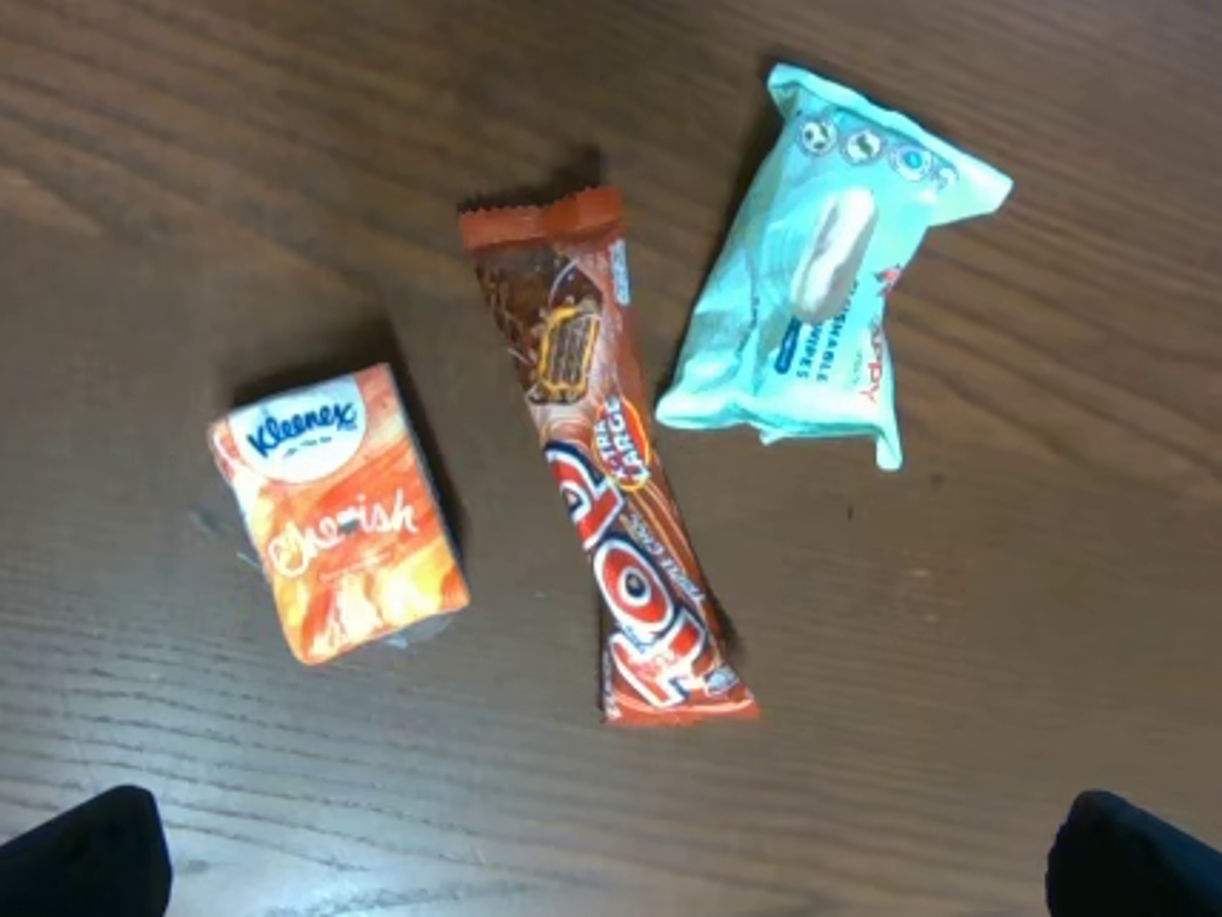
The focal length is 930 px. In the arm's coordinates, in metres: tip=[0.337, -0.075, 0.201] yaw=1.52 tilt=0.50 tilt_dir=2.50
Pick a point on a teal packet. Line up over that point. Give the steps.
Teal packet: pixel (863, 181)
Spot straight below the gripper: (420, 604)
Error right in the picture ≈ 0.132 m
Error up in the picture ≈ 0.128 m
Picture right, in the arm's axes = (cos(yaw), sin(yaw)) = (cos(1.52), sin(1.52)) = (0.051, 0.999)
Picture up, in the arm's axes = (-sin(yaw), cos(yaw)) = (-0.999, 0.051)
Move = error right · picture right + error up · picture up = 0.132 · (0.051, 0.999) + 0.128 · (-0.999, 0.051) = (-0.121, 0.138) m
Target = tip + move = (0.337, -0.075) + (-0.121, 0.138) = (0.216, 0.063) m
Distance to move = √((-0.121)² + 0.138²) = 0.184 m
Lined up already (within 0.02 m)? 0.184 ≥ 0.02, so no
